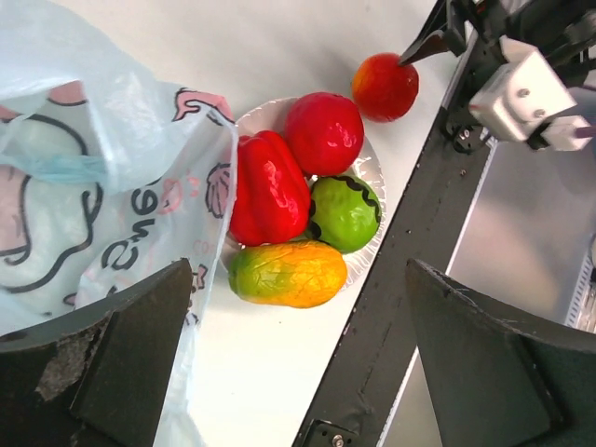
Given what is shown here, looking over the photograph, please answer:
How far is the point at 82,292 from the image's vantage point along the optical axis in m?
0.294

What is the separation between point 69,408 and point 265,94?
361 mm

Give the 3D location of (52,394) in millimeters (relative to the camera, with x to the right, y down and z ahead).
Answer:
(-46, 32, 66)

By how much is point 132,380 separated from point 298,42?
396 mm

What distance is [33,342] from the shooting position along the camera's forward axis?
0.069 meters

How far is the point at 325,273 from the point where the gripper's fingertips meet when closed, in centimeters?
16.9

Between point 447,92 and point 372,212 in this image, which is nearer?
point 372,212

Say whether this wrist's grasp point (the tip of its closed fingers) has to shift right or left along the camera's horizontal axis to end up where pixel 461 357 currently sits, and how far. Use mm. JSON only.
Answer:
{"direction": "right", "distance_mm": 46}

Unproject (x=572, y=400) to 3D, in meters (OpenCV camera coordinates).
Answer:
(0.044, 0.030, 0.058)

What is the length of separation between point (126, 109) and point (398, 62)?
278 mm

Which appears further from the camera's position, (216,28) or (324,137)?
(216,28)

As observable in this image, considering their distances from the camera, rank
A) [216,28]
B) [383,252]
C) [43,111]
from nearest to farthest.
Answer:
[43,111] → [216,28] → [383,252]

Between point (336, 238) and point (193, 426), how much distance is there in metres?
0.201

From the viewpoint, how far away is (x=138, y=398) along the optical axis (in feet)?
0.327

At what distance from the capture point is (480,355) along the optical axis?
0.286ft

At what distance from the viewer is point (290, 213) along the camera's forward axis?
299 mm

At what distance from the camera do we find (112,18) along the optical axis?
0.319 metres

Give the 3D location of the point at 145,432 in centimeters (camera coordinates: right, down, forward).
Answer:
(-4.6, 6.3, 10.5)

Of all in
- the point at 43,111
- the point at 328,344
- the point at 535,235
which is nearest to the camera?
the point at 43,111

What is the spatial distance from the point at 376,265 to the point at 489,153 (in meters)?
0.272

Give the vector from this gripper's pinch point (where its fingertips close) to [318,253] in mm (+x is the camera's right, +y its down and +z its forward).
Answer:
(17, 11, 169)

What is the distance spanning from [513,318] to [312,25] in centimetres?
41.3

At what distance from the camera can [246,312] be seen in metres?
0.378

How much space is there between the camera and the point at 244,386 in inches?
14.87

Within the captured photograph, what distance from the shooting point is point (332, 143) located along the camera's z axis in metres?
0.317

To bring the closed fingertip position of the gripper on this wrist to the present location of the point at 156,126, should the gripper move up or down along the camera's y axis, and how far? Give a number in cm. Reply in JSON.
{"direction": "up", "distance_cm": 7.9}

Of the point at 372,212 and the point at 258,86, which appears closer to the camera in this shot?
the point at 372,212
